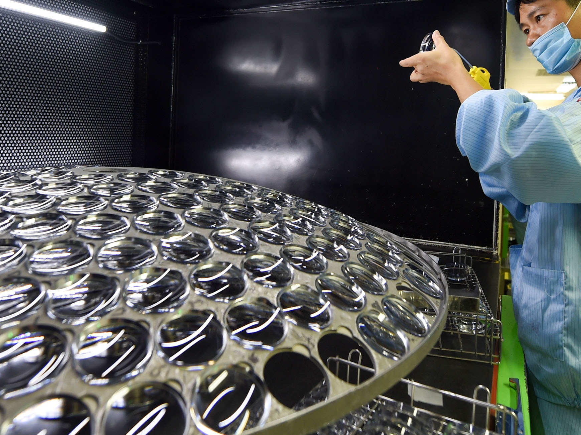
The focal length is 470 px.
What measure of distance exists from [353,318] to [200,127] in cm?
185

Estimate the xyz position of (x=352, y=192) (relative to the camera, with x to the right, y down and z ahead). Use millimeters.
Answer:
(264, -120, 2208)

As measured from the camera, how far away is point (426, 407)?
119cm

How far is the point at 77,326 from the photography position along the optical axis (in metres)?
0.50

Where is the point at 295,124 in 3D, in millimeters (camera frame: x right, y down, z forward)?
(13, -445, 2240)

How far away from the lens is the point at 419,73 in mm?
1422

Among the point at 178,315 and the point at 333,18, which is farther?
the point at 333,18

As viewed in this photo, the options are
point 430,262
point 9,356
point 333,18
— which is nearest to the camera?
point 9,356

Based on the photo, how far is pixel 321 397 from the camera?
712 mm

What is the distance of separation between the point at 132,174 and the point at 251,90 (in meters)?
1.26

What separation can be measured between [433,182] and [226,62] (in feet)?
3.62

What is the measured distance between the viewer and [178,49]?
231 cm

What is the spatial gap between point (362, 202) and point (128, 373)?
182 centimetres

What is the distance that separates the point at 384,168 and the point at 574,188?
1076 millimetres

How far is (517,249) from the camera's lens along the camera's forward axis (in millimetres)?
1606

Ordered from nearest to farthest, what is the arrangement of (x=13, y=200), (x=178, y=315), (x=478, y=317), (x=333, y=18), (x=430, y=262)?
(x=178, y=315)
(x=13, y=200)
(x=430, y=262)
(x=478, y=317)
(x=333, y=18)

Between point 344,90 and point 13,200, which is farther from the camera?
point 344,90

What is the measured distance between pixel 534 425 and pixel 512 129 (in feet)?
3.13

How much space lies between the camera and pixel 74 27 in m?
1.75

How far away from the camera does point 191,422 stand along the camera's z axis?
445 mm

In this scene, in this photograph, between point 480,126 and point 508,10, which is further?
point 508,10

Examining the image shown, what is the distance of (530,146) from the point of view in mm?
1064

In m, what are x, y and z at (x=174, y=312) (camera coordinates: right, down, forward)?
(-0.14, 0.11, 0.57)
